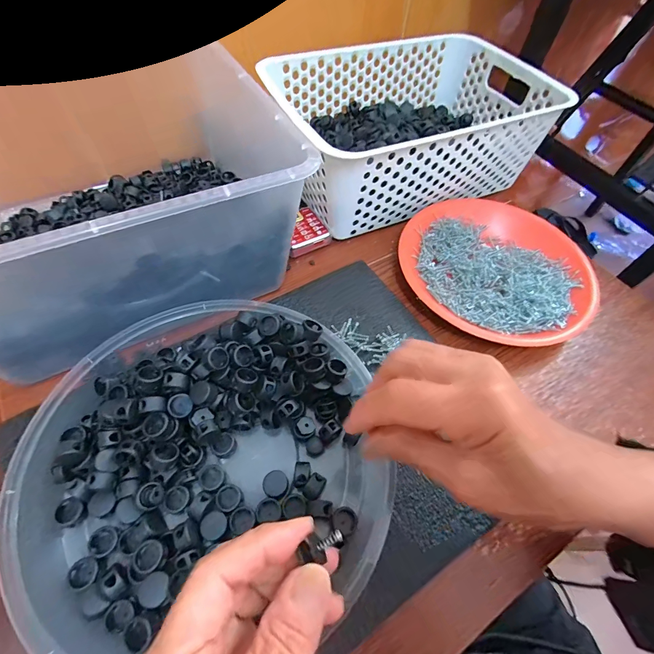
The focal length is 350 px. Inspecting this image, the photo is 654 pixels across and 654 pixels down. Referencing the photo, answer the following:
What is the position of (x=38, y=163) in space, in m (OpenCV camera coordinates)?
(-0.342, -0.194, 0.413)

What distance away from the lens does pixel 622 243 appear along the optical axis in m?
1.111

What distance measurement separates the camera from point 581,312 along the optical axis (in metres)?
0.328

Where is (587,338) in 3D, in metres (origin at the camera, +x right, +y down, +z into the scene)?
(0.266, 0.012, 0.356)

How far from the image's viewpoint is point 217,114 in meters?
0.423

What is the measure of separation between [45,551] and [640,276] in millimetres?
772

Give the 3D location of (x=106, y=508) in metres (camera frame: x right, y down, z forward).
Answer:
(-0.144, 0.119, 0.229)

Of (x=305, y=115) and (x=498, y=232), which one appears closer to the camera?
(x=498, y=232)

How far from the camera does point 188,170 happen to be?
44.0 centimetres

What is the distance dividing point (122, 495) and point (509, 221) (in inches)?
17.65

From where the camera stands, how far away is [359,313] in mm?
334

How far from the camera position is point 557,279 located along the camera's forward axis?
0.348 m

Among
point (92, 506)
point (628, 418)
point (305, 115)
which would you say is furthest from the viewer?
point (305, 115)

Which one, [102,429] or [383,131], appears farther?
[383,131]

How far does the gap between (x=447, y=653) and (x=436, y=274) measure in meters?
0.310

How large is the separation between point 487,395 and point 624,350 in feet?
0.984

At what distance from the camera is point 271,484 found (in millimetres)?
239

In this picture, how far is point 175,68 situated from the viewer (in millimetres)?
396

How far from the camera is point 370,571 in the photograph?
0.648 ft

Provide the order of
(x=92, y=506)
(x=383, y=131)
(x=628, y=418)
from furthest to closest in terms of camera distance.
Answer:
1. (x=383, y=131)
2. (x=628, y=418)
3. (x=92, y=506)

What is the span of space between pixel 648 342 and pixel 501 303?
0.158 meters

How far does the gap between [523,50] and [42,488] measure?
79.8 centimetres

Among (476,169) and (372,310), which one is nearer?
(372,310)
